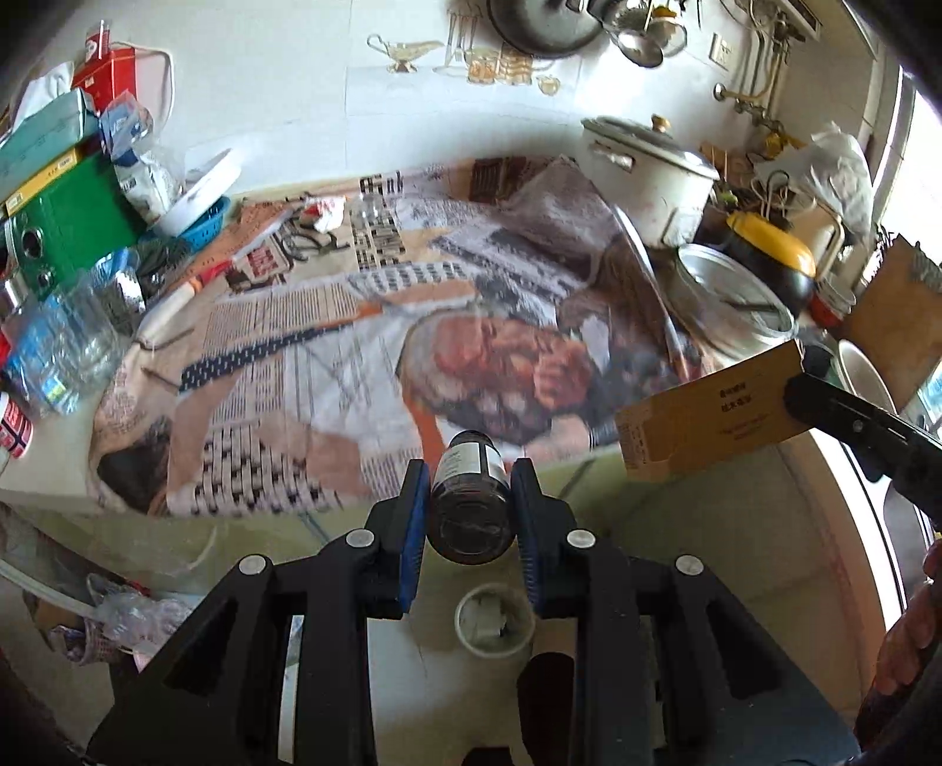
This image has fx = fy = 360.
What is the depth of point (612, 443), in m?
0.320
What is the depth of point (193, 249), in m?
0.411
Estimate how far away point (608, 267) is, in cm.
45.2
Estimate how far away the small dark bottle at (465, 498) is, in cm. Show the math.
Actual size ≈ 2.4 cm
Edges: (429, 498), (511, 498)
Apparent size = 511 - 429 = 82 px
Distance = focal length × actual size / apparent size = 360 × 2.4 / 82 = 10.5 cm
